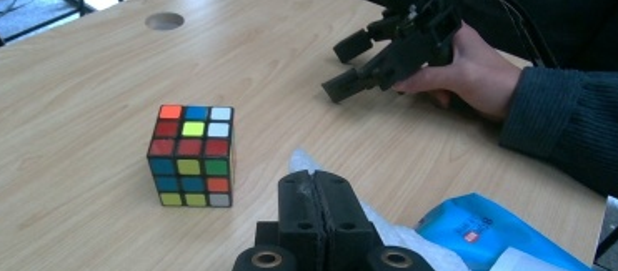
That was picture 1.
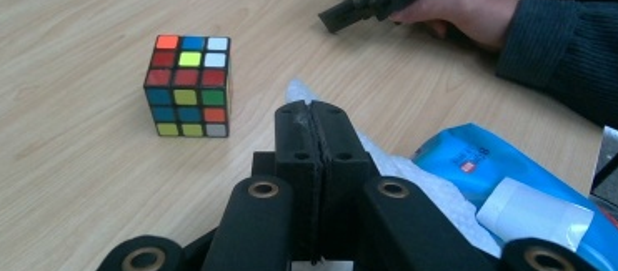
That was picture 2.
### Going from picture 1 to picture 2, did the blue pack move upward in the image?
yes

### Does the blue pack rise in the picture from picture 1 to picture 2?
yes

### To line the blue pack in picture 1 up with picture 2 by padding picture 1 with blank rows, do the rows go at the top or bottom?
bottom

